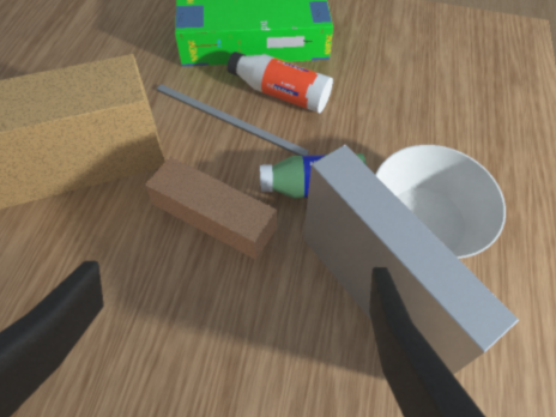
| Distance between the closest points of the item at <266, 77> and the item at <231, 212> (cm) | 15.4 |
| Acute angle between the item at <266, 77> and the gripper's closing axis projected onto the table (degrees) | 23 |
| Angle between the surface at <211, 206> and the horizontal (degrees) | 0 |
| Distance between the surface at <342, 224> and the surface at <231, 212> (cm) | 12.9 |
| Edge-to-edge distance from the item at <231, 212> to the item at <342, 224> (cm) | 3.2 |
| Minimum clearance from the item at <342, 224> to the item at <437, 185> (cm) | 1.6 |
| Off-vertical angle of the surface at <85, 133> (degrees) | 0 |
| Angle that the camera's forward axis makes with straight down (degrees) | 30 |
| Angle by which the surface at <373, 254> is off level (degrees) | 90 |
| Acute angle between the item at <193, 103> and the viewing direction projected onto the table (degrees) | 61 |
